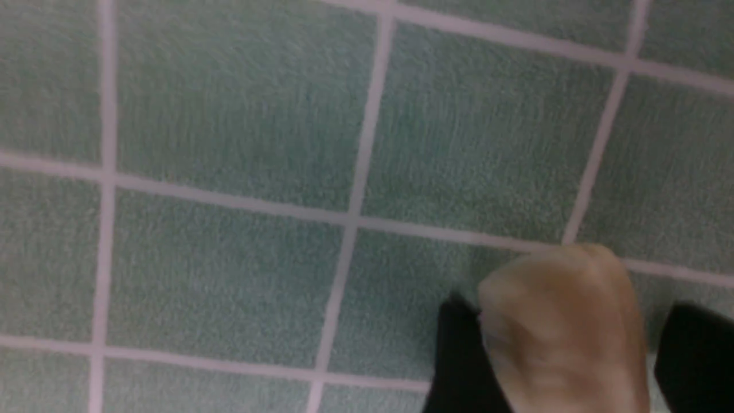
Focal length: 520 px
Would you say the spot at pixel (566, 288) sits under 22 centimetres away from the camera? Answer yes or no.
Yes.
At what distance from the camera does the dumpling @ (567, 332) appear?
10.9 centimetres.
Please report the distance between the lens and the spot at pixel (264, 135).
10.3 centimetres.
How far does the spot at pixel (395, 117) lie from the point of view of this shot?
10.6 centimetres.
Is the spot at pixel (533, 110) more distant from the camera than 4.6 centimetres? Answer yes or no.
Yes.
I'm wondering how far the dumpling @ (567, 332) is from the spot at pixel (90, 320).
10.0 centimetres.
